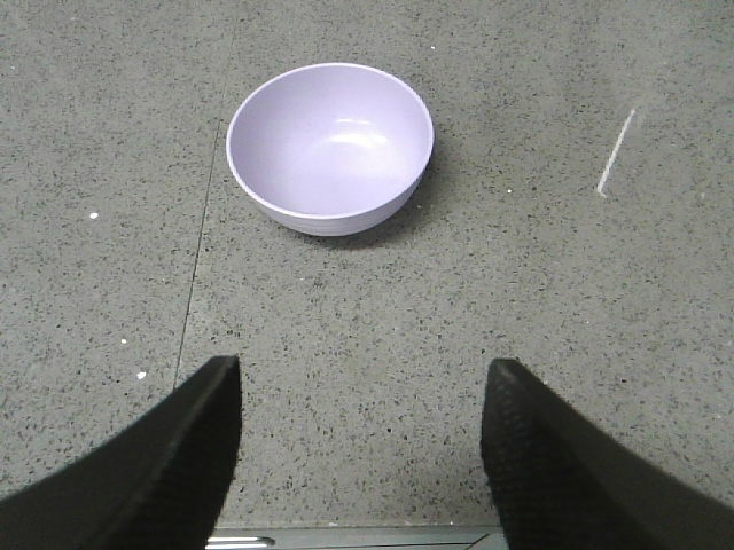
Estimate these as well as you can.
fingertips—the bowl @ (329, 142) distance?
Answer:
32.0 cm.
